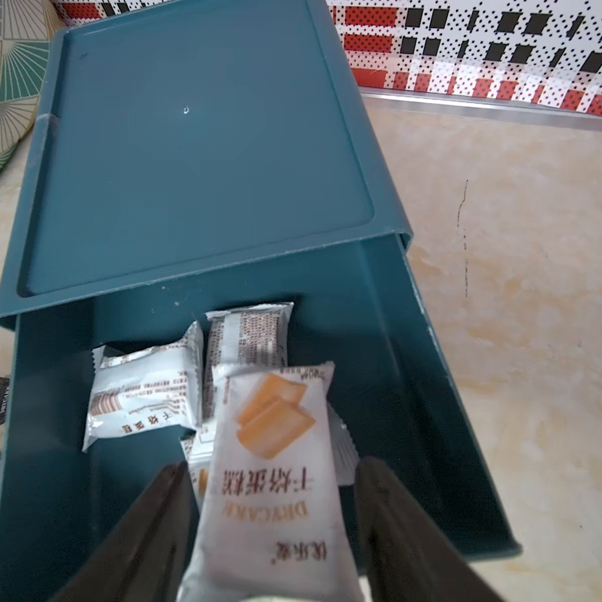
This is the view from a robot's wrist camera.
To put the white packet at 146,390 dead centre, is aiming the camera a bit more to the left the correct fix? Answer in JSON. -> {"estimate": "yes"}
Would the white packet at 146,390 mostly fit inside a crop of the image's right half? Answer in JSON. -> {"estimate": "no"}
